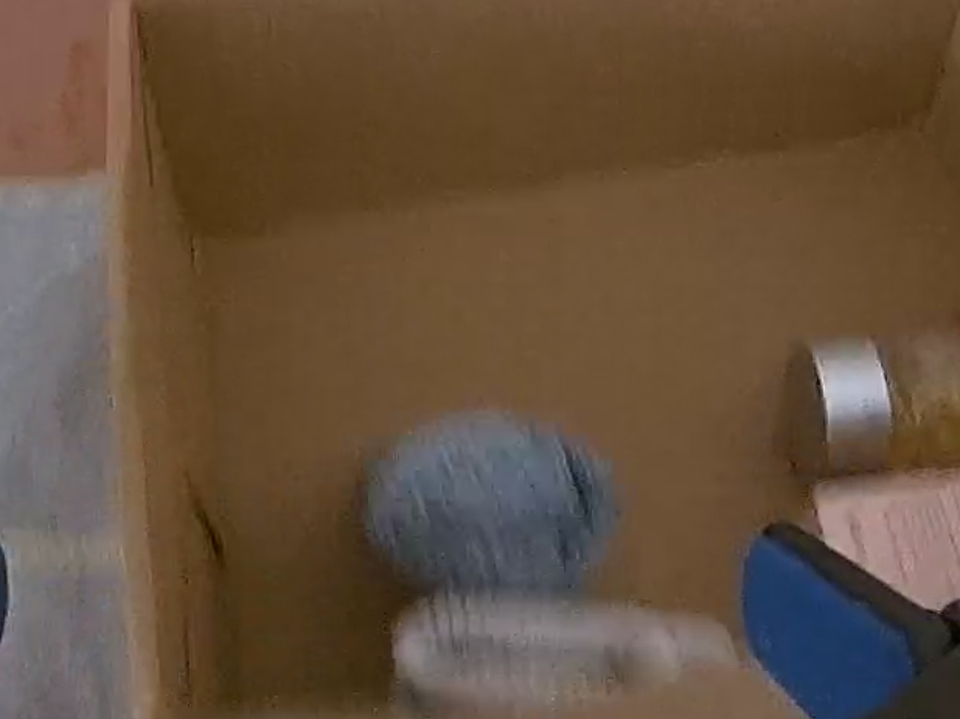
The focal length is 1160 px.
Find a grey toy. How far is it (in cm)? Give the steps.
Pixel: (480, 503)
Edge pixels: (364, 499), (617, 505)
Size in pixels = √((617 - 364)² + (505 - 499)²) = 253 px
Actual size ≈ 6.0 cm
Depth = focal length × actual size / size in pixels = 1160 × 6.0 / 253 = 27.5 cm
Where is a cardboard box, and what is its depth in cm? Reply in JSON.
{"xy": [566, 180], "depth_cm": 40.0}
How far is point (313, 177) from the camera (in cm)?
37.8
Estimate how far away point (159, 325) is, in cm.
27.6
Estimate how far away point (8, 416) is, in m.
0.347
